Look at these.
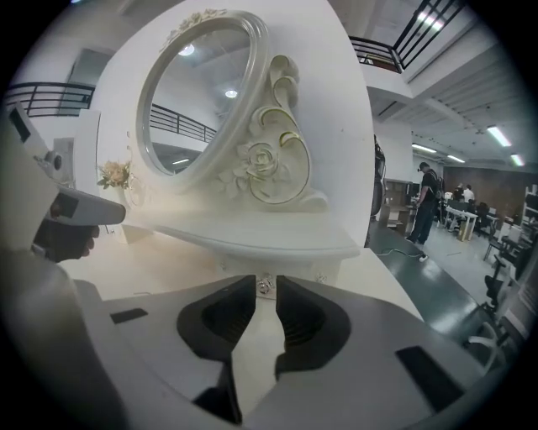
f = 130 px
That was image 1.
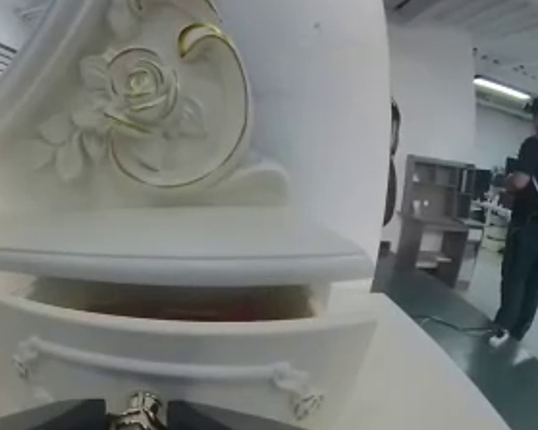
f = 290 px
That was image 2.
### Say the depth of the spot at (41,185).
0.21 m

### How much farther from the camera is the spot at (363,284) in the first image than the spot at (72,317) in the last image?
0.07 m

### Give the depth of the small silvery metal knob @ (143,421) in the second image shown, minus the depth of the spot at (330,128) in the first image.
-0.13 m

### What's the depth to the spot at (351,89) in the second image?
0.29 m

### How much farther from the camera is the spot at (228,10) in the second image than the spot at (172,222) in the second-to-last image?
0.05 m

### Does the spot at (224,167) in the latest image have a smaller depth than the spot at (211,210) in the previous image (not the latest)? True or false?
true

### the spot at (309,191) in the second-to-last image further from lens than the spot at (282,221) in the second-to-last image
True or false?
true

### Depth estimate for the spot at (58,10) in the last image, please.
0.18 m

